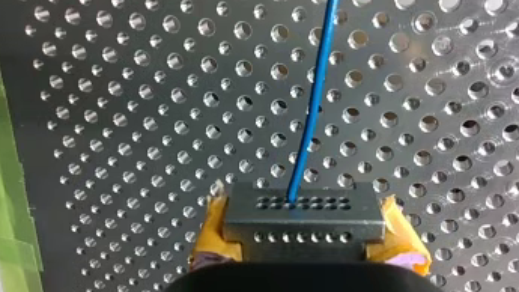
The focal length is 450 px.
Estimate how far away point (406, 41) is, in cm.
22.1
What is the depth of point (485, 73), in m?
0.219
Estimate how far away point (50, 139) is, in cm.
29.7
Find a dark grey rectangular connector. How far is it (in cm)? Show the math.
Position in the image: (318, 229)
Opposite edges: (224, 222), (384, 222)
Span in pixels = 384 - 224 = 160 px
Real span ≈ 4.2 cm
Distance from the camera = focal length × real span / span in pixels = 450 × 4.2 / 160 = 11.8 cm
